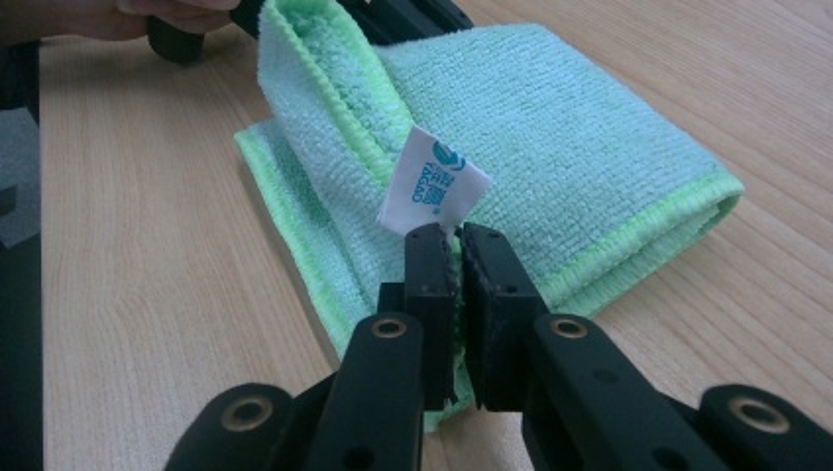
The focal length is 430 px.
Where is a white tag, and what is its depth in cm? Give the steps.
Pixel: (439, 181)
Endpoints: (395, 171), (463, 218)
Size in pixels = sqrt((463 - 395)^2 + (218 - 171)^2) = 83 px
Actual size: about 1.8 cm
Depth = focal length * actual size / size in pixels = 430 * 1.8 / 83 = 9.3 cm
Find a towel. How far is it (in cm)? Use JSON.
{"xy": [611, 191], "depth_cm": 10.6}
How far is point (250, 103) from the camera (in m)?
0.194
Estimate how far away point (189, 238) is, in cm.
14.9
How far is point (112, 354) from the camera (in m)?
0.125
